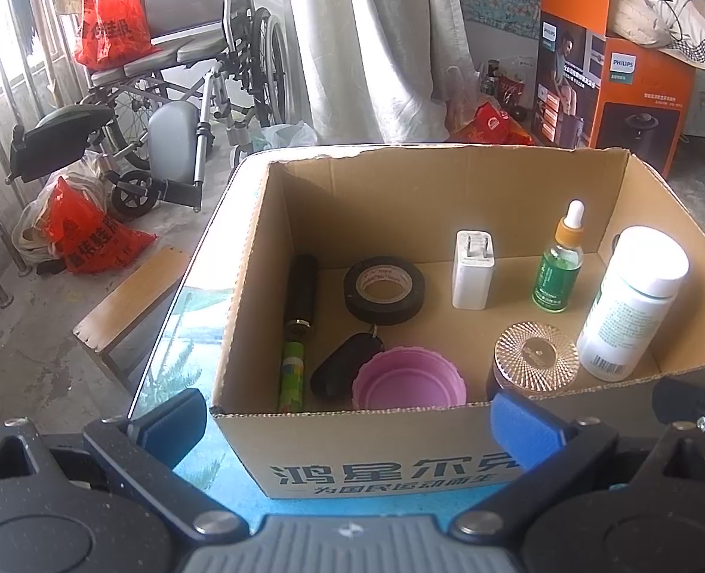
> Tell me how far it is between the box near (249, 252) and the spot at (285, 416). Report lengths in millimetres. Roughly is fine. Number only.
114
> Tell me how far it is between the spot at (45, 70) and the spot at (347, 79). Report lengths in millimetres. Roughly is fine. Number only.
1230
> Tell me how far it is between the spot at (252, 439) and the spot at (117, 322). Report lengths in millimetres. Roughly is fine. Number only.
710
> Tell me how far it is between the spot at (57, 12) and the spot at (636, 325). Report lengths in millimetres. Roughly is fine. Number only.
2090
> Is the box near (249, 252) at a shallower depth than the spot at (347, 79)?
yes
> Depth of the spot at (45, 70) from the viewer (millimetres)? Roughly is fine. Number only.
1316
